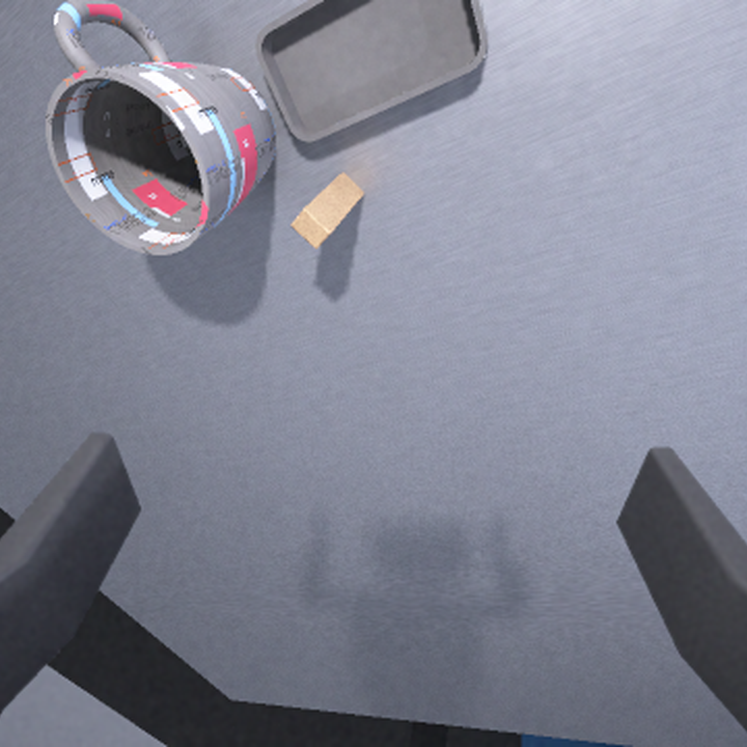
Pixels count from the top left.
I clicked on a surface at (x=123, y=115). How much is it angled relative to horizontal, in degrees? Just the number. 86
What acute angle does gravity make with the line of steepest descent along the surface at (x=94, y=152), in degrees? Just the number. 2
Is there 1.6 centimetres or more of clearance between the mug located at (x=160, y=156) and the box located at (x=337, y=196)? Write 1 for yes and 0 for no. 1
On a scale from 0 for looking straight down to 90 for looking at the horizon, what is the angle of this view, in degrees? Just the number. 40
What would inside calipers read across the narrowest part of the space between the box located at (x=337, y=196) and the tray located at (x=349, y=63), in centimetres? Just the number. 2.4
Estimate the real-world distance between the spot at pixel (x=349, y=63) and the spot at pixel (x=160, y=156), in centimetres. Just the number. 13.1
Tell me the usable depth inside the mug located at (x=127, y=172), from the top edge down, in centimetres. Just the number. 9.5
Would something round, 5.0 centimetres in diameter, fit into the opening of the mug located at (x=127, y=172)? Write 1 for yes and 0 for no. 1
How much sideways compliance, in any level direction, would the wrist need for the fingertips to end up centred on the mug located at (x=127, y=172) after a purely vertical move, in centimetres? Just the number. 16.1
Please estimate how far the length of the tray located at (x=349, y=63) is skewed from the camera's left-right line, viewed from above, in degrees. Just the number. 23
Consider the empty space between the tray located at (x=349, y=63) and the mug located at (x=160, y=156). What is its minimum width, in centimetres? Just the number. 1.2
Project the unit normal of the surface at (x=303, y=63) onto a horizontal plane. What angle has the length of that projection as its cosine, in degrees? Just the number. 90
